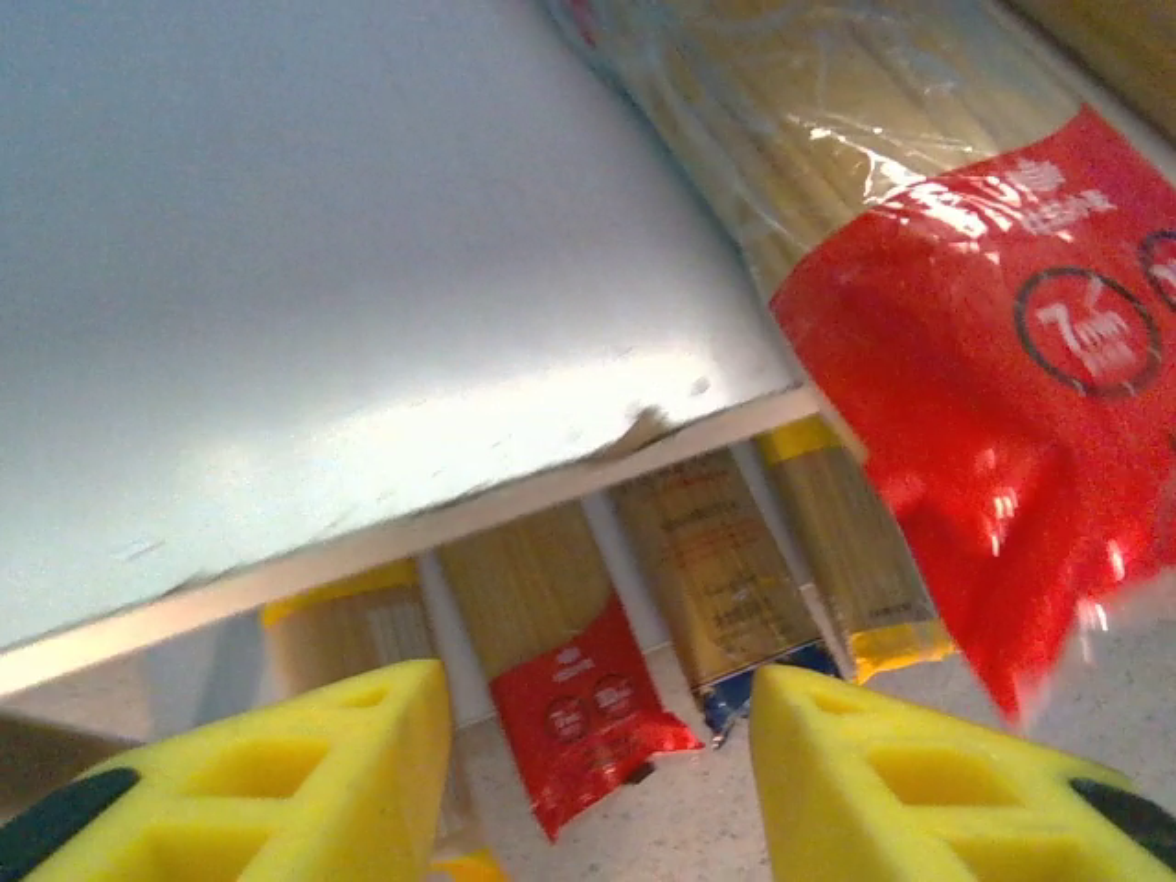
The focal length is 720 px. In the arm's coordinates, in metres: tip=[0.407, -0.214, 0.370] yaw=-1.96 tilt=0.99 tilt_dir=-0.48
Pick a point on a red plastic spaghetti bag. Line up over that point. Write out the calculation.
Red plastic spaghetti bag: pixel (993, 460)
Going straight down, the gripper lands at: (514, 805)
Error right in the image ≈ 0.055 m
Error up in the image ≈ 0.032 m
Image right, in the arm's axes = (cos(yaw), sin(yaw)) = (cos(-1.96), sin(-1.96)) = (-0.379, -0.925)
Image up, in the arm's axes = (-sin(yaw), cos(yaw)) = (0.925, -0.379)
Move = error right × image right + error up × image up = 0.055 × (-0.379, -0.925) + 0.032 × (0.925, -0.379) = (0.009, -0.063) m
New position = tip + move = (0.407, -0.214) + (0.009, -0.063) = (0.416, -0.277) m
Distance to move = √(0.009² + (-0.063)²) = 0.064 m
Lined up already (within 0.02 m)? 0.064 ≥ 0.02, so no
